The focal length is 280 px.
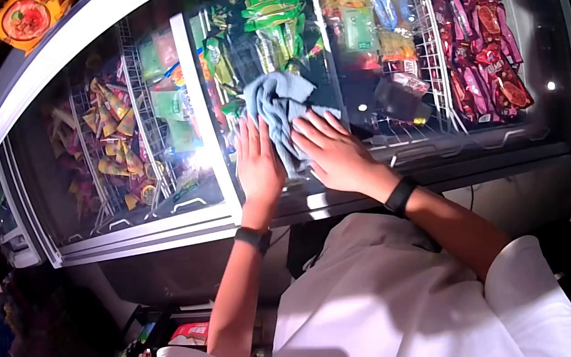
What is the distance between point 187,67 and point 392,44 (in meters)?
0.527

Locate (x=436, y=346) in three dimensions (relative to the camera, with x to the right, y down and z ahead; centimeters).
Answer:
(14.3, 16.1, 20.4)

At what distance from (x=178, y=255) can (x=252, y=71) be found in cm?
186.0

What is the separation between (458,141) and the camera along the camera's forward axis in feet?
1.750

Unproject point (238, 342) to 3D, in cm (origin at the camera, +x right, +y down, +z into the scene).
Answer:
(-7.7, 24.5, 36.8)

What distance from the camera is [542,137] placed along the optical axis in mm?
482

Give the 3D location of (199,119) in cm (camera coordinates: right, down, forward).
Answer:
(-17.4, -12.0, 53.8)

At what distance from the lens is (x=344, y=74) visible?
697 mm

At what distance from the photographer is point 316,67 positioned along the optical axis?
64.6cm

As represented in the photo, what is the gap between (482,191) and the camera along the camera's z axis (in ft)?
4.030

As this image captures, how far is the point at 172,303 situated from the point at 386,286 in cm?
211.4

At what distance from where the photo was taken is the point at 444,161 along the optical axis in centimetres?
54.7

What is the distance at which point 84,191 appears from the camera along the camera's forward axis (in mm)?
936

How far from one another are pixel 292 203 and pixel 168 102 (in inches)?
17.87

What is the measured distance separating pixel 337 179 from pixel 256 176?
14.4 centimetres

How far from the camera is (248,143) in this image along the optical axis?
0.520 meters

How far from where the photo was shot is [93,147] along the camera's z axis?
84.1 cm
